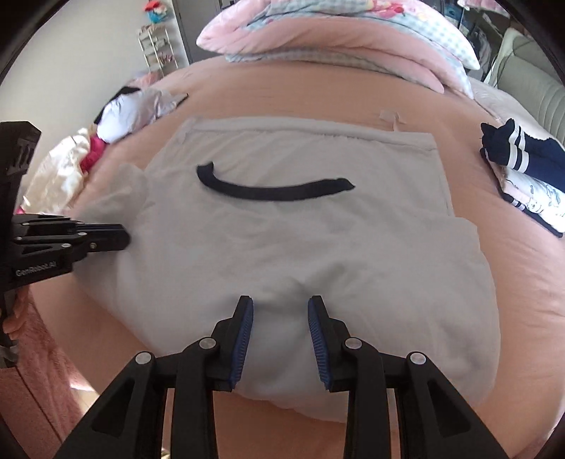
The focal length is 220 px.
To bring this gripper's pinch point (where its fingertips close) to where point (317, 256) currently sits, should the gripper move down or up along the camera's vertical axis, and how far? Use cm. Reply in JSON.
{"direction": "up", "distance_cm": 2.9}

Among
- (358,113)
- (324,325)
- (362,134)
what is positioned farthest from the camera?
(358,113)

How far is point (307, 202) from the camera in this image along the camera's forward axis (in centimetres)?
17.7

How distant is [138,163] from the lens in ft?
0.898

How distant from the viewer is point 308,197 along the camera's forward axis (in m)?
0.180

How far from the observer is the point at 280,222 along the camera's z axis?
0.168 meters

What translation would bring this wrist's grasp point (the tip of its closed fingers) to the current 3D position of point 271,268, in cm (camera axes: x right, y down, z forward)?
(-0.9, -2.1, 1.5)

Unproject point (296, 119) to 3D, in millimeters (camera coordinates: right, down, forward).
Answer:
(20, -183, 276)

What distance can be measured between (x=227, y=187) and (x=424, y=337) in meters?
0.199

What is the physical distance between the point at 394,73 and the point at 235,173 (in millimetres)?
637

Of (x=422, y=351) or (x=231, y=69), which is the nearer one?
(x=422, y=351)

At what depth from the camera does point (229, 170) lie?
0.220 metres

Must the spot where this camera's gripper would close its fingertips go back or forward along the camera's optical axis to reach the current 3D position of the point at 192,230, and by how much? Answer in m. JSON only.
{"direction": "forward", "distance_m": 0.040}

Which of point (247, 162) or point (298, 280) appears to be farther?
point (247, 162)

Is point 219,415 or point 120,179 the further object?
point 120,179

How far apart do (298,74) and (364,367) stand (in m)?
0.625

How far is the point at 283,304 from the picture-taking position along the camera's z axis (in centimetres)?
12.8

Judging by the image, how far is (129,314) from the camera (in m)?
0.132

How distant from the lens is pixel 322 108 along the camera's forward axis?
298mm

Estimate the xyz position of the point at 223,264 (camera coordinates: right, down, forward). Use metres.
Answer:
(-0.042, 0.013, 0.150)

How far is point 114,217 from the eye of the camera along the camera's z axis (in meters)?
0.170

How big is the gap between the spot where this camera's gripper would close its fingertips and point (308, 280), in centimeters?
2.1

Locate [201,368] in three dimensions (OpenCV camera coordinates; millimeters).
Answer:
(-28, 42, 62)

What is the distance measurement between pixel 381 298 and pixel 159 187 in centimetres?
23.0

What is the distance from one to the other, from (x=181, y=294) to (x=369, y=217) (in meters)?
0.152

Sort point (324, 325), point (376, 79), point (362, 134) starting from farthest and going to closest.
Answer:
point (376, 79)
point (362, 134)
point (324, 325)

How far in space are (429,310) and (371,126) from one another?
261 millimetres
